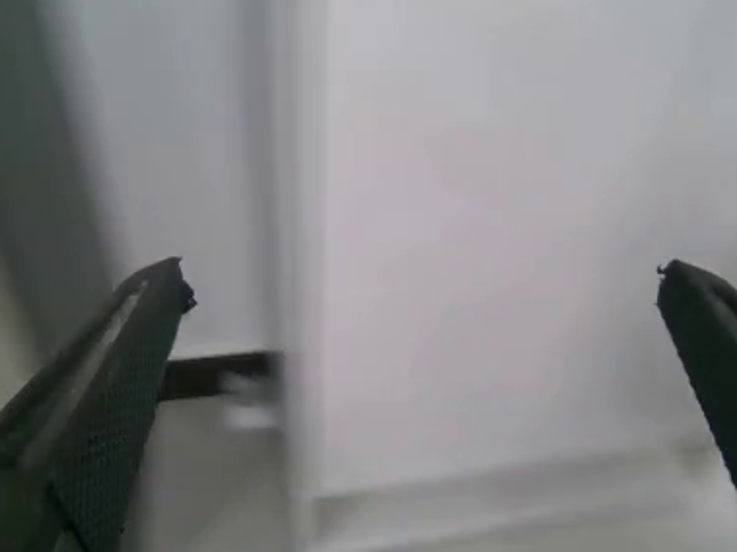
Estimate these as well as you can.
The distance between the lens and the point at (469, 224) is thirty-nine centimetres.
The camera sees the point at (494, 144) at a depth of thirty-six centimetres.
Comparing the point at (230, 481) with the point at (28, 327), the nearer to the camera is the point at (28, 327).
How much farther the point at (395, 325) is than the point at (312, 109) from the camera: eleven centimetres.
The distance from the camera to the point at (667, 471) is sixty-nine centimetres.
